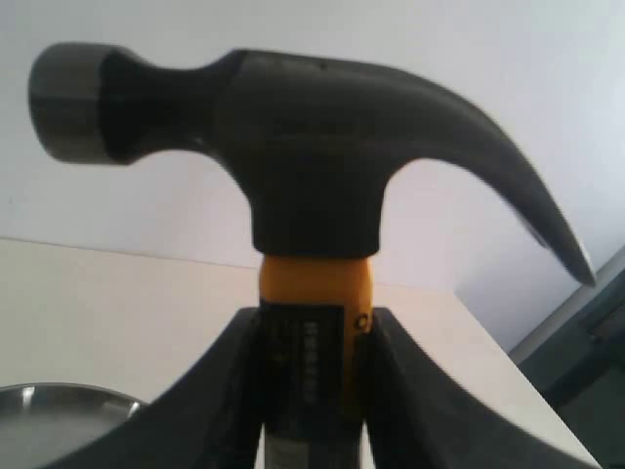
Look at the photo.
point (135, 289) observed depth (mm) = 507
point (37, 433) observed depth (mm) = 338
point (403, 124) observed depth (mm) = 82
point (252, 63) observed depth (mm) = 81
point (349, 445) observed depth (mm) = 105
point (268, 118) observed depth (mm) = 81
